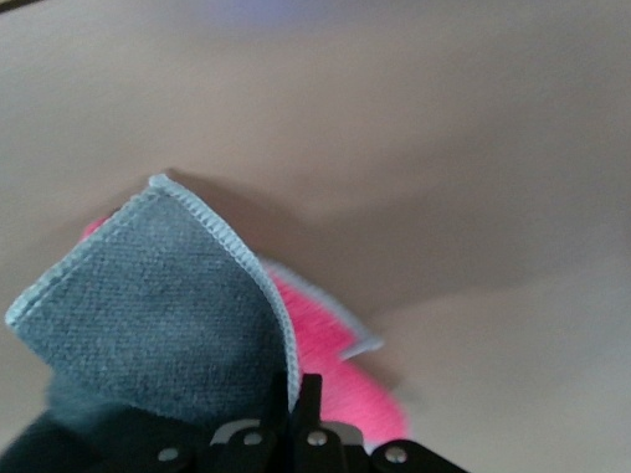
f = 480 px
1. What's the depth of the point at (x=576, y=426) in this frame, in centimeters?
about 26.3 centimeters
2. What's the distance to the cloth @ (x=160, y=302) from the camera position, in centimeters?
about 17.1 centimeters
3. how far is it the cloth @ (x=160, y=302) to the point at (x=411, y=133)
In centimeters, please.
about 10.6 centimeters
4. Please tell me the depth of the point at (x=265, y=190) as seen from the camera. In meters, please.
about 0.173 meters
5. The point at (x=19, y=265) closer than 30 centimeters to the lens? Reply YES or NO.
YES
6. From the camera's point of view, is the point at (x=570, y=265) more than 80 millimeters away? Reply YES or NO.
YES
